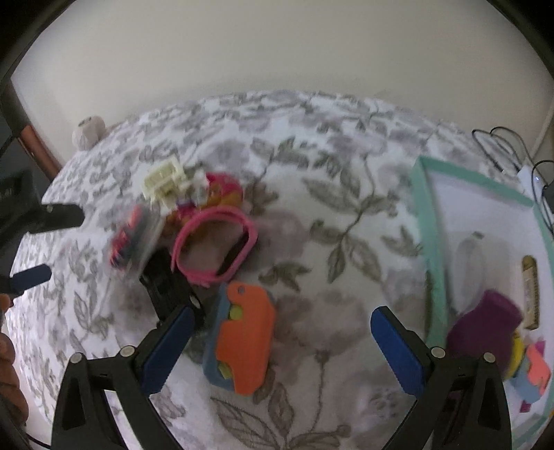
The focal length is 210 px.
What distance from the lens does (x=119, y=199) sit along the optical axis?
0.228 m

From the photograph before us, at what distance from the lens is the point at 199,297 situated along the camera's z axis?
0.153 meters

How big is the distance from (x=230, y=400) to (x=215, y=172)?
217mm

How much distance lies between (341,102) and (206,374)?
14.80 inches

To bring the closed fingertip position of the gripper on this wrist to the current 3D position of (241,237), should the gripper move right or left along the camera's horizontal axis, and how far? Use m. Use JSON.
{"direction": "left", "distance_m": 0.031}

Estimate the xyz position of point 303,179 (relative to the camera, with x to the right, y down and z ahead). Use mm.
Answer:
(22, -62, 197)

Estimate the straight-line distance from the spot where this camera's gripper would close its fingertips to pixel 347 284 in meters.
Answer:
0.050

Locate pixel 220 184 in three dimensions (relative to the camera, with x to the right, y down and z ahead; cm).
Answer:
(-4.9, -4.8, 16.3)

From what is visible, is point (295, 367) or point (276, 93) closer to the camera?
point (295, 367)

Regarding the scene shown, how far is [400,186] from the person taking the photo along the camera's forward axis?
18.4 centimetres

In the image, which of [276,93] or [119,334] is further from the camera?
[276,93]

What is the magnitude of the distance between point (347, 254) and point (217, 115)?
11.88 inches

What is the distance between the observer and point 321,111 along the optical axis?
0.262 meters

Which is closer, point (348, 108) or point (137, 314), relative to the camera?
point (137, 314)

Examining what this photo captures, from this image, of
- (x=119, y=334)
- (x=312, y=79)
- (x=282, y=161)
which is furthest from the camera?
(x=312, y=79)

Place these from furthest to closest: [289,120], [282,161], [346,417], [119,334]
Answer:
[289,120]
[282,161]
[119,334]
[346,417]

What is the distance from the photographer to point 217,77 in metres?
0.332

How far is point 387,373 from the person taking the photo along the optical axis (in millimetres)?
111

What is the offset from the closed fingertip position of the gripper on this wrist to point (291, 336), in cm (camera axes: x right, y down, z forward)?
(0.6, 2.5, 0.4)

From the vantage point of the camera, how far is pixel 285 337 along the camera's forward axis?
13.3cm

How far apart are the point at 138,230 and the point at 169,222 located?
0.120ft

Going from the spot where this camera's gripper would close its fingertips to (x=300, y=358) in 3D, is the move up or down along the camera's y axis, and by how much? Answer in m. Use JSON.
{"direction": "down", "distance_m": 0.038}

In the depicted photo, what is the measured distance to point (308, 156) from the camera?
21.3 cm

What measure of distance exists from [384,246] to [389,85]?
33.8cm

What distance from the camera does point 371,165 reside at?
0.653ft

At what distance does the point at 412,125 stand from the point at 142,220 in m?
0.355

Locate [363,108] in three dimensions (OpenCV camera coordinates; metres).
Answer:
(0.128, -0.210, 0.264)
